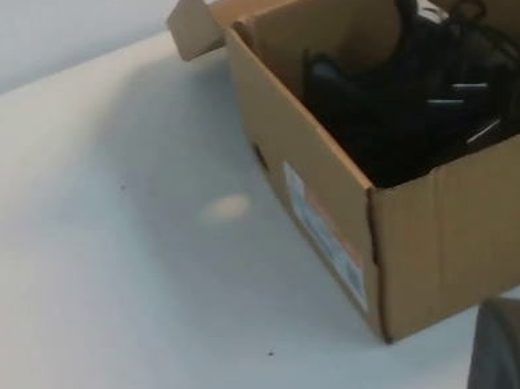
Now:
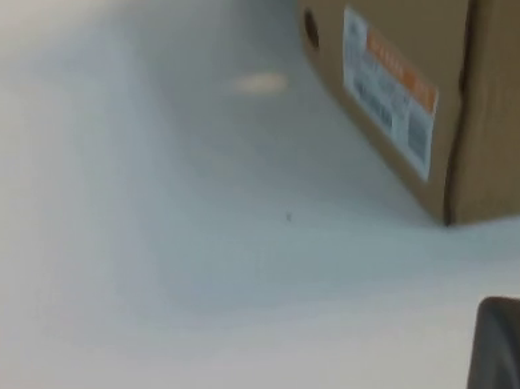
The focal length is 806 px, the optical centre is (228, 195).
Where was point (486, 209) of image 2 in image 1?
[415, 325]
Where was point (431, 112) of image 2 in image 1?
[359, 268]
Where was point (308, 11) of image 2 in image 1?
[256, 145]
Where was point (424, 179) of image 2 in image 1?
[365, 309]
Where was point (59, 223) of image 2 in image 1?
[93, 385]
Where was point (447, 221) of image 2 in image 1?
[387, 341]
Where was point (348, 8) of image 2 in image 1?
[286, 163]
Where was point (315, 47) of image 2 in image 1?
[266, 170]
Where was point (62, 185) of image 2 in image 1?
[88, 345]
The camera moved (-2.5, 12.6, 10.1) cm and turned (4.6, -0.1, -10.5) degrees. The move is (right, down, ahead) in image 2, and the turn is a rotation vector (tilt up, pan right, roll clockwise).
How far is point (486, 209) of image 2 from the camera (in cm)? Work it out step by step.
Same point in image 1: (415, 325)
Lens distortion: small
Corrected for the turn = (415, 325) rotated by (-4.6, 0.1, 10.5) degrees = (387, 425)
Disparity in y = 425 - 209 = 216 px
Pixels from centre = 425 - 195 = 230 px
Depth = (focal length × move down - pixels from centre × move ahead) / disparity = (806 × 12.6 - 230 × 10.1) / 216 = (10155.6 - 2323) / 216 = 7832.6 / 216 = 36.3 cm
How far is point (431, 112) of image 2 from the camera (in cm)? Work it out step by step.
Same point in image 1: (359, 268)
Lens distortion: small
Corrected for the turn = (359, 268) rotated by (-4.6, 0.1, 10.5) degrees = (340, 357)
Disparity in y = 357 - 112 = 245 px
Pixels from centre = 357 - 195 = 162 px
Depth = (focal length × move down - pixels from centre × move ahead) / disparity = (806 × 12.6 - 162 × 10.1) / 245 = (10155.6 - 1636.2) / 245 = 8519.4 / 245 = 34.8 cm
